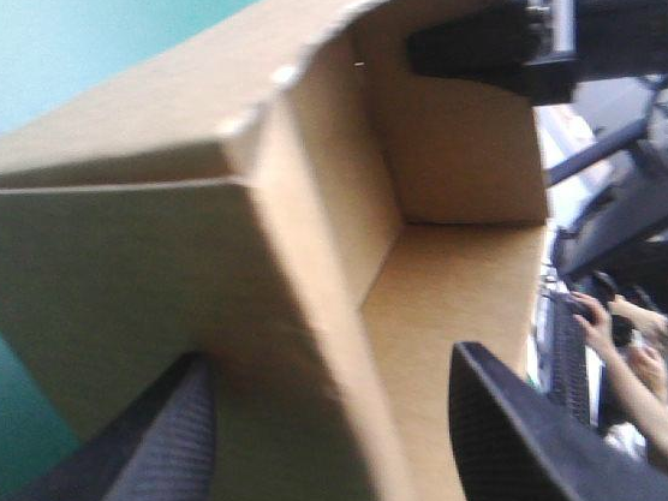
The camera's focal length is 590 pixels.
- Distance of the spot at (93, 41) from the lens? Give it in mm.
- 462 millimetres
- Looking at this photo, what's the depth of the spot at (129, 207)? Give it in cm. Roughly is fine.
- 10 centimetres
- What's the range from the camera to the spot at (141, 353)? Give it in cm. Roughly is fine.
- 13 centimetres
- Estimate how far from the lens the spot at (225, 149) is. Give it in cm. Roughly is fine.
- 9 centimetres
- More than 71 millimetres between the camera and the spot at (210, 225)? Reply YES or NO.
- YES
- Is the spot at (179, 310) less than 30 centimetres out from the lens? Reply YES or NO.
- YES
